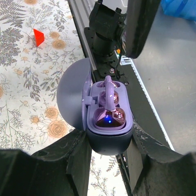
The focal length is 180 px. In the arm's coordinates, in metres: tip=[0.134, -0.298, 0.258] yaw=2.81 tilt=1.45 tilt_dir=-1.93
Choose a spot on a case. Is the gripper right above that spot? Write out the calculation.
Case: at (109, 140)
Where the gripper would land: (109, 122)
Error right in the picture ≈ -0.009 m
Error up in the picture ≈ -0.034 m
Picture right, in the arm's axes = (cos(yaw), sin(yaw)) = (cos(2.81), sin(2.81)) = (-0.946, 0.326)
Picture up, in the arm's axes = (-sin(yaw), cos(yaw)) = (-0.326, -0.946)
Move = error right * picture right + error up * picture up = -0.009 * (-0.946, 0.326) + (-0.034) * (-0.326, -0.946) = (0.020, 0.029) m
New position = tip + move = (0.134, -0.298) + (0.020, 0.029) = (0.154, -0.269) m
Length of the move = sqrt(0.020^2 + 0.029^2) = 0.035 m
Lined up (within 0.02 m)? 0.035 >= 0.02, so no
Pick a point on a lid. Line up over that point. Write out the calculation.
Lid: at (70, 100)
Where the gripper would land: (109, 122)
Error right in the picture ≈ -0.031 m
Error up in the picture ≈ -0.014 m, ignoring height (the point only appears above the landing spot because of the viewpoint)
Picture right, in the arm's axes = (cos(yaw), sin(yaw)) = (cos(2.81), sin(2.81)) = (-0.946, 0.326)
Picture up, in the arm's axes = (-sin(yaw), cos(yaw)) = (-0.326, -0.946)
Move = error right * picture right + error up * picture up = -0.031 * (-0.946, 0.326) + (-0.014) * (-0.326, -0.946) = (0.034, 0.003) m
New position = tip + move = (0.134, -0.298) + (0.034, 0.003) = (0.168, -0.295) m
Length of the move = sqrt(0.034^2 + 0.003^2) = 0.034 m
Lined up before moving (within 0.02 m)? 0.034 >= 0.02, so no
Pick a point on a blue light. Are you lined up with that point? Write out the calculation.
Blue light: at (109, 121)
Where the gripper would land: (109, 122)
Error right in the picture ≈ -0.009 m
Error up in the picture ≈ -0.023 m
Picture right, in the arm's axes = (cos(yaw), sin(yaw)) = (cos(2.81), sin(2.81)) = (-0.946, 0.326)
Picture up, in the arm's axes = (-sin(yaw), cos(yaw)) = (-0.326, -0.946)
Move = error right * picture right + error up * picture up = -0.009 * (-0.946, 0.326) + (-0.023) * (-0.326, -0.946) = (0.016, 0.019) m
New position = tip + move = (0.134, -0.298) + (0.016, 0.019) = (0.150, -0.279) m
Length of the move = sqrt(0.016^2 + 0.019^2) = 0.025 m
Lined up (within 0.02 m)? 0.025 >= 0.02, so no
